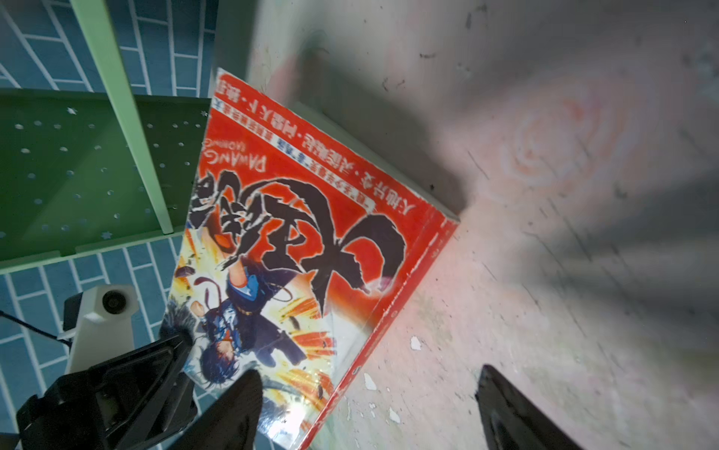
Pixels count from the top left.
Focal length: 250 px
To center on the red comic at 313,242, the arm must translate left.
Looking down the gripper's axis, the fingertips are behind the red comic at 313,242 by 0.06 meters.
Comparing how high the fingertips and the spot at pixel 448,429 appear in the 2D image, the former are higher.
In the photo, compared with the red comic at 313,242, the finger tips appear lower.
